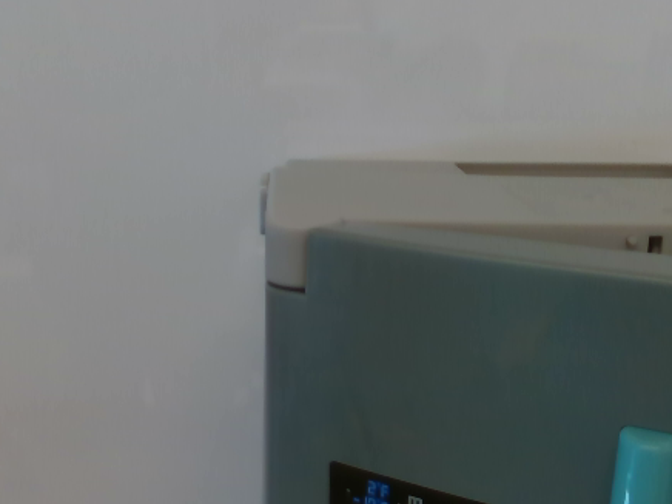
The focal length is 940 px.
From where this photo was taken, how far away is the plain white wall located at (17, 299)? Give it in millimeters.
Estimated at 512 mm.

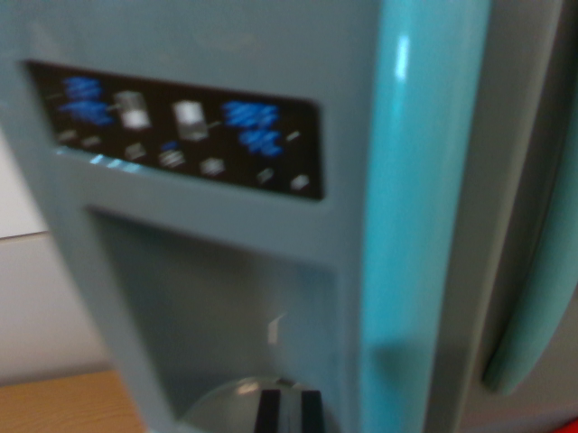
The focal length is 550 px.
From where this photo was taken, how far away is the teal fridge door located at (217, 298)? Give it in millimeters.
Estimated at 256 mm.

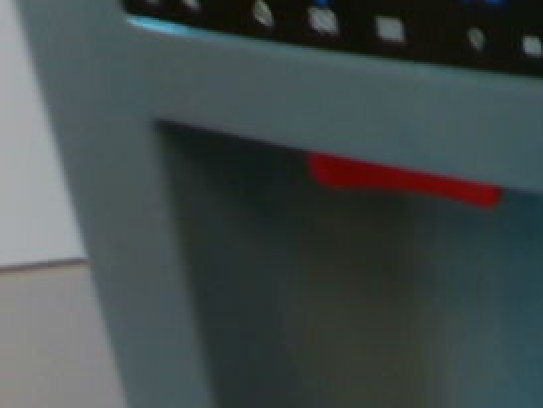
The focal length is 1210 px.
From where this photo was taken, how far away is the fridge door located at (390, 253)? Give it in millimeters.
Estimated at 304 mm.

